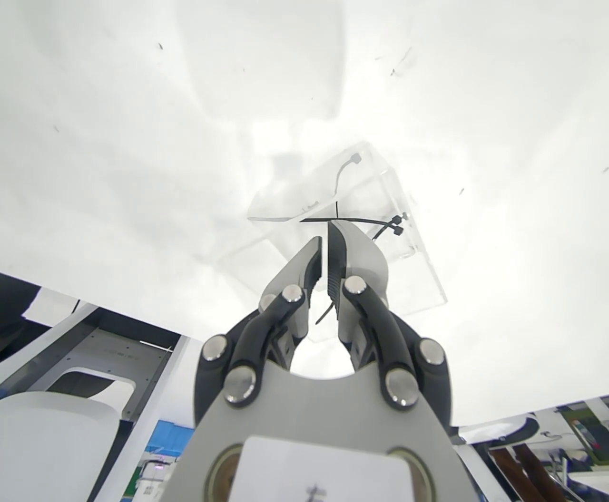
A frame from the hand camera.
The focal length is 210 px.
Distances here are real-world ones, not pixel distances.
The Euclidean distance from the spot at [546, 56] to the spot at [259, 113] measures 13 centimeters.
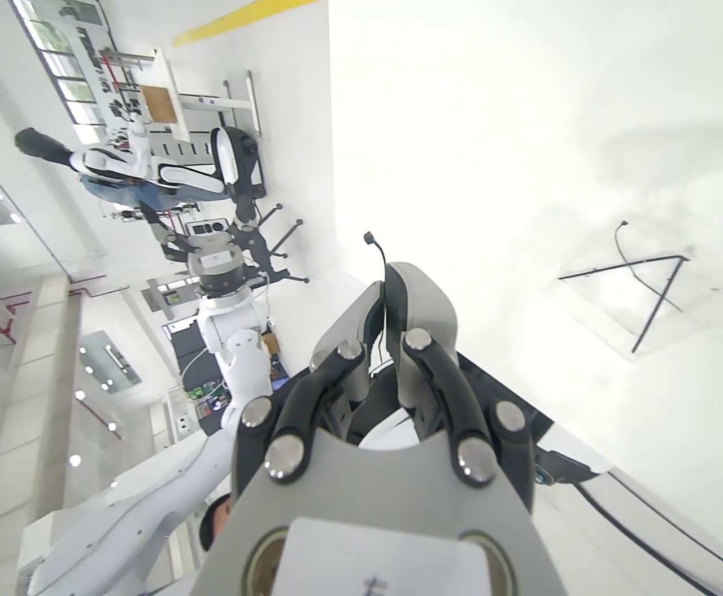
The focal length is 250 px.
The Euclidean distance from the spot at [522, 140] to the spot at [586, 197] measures 8 centimeters.
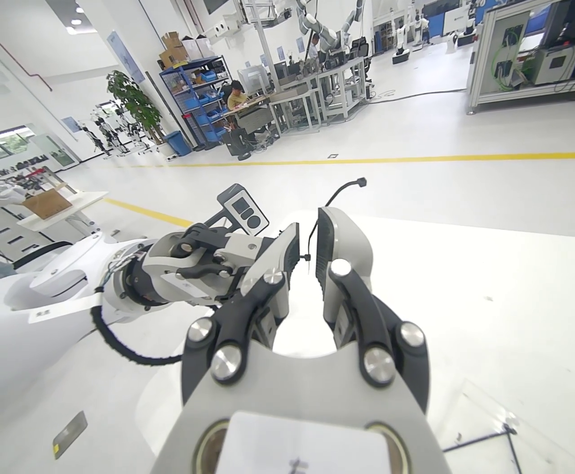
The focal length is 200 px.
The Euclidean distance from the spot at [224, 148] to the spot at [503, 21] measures 457 centimeters.
